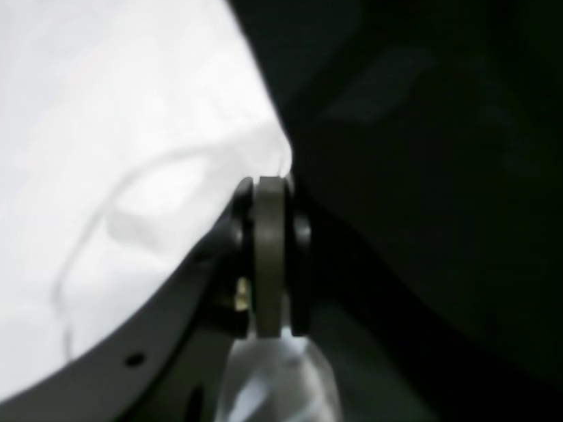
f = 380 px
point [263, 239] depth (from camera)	93 mm
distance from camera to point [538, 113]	101 mm
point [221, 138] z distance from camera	114 mm
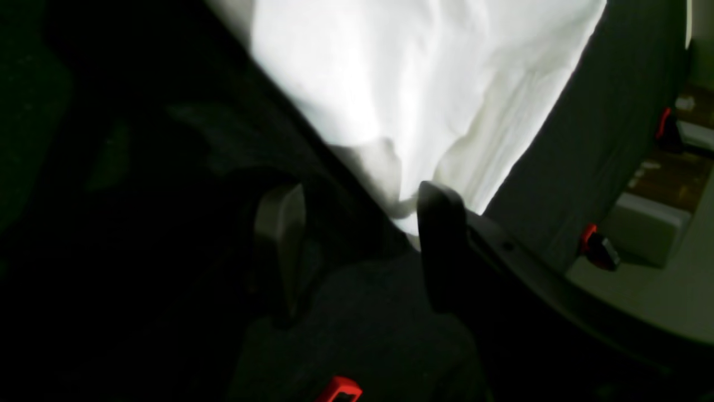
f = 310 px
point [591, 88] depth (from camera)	270 mm
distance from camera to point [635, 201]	1281 mm
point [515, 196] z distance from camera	256 mm
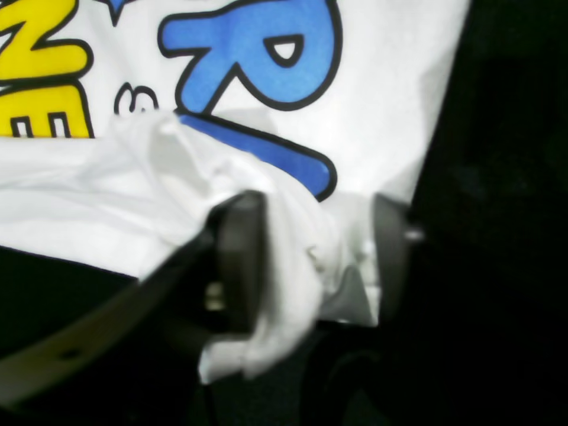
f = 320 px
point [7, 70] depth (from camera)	154 mm
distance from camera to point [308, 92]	117 mm
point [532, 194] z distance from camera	117 mm
